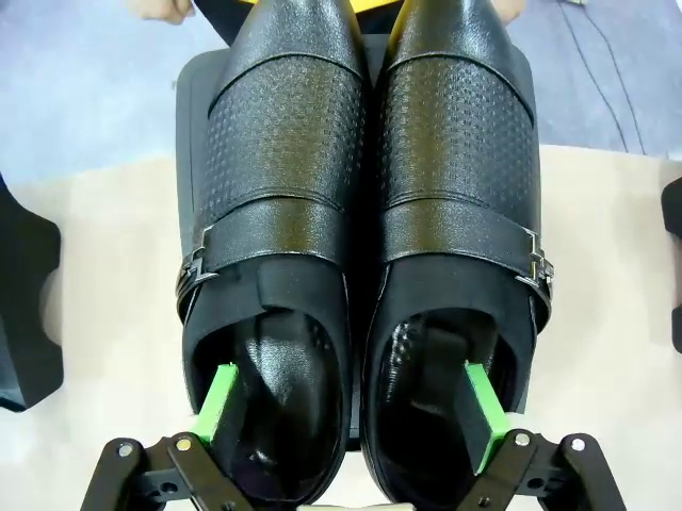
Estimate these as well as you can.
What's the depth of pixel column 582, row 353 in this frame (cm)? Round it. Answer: 27 cm
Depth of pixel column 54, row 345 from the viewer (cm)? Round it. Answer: 30 cm
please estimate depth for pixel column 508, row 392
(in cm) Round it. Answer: 11 cm
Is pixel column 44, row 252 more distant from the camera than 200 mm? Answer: yep
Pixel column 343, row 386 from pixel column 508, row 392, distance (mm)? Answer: 54 mm
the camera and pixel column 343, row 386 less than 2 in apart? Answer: nope
